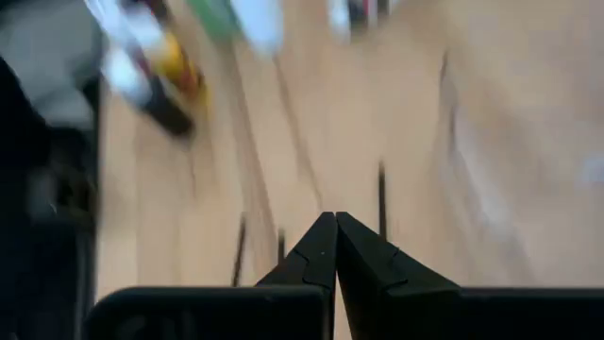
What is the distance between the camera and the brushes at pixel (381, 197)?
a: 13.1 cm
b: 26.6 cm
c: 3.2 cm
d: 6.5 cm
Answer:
b
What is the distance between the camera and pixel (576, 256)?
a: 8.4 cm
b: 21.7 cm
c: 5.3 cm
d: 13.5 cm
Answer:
b
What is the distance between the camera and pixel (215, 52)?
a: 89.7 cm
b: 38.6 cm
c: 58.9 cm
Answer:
b
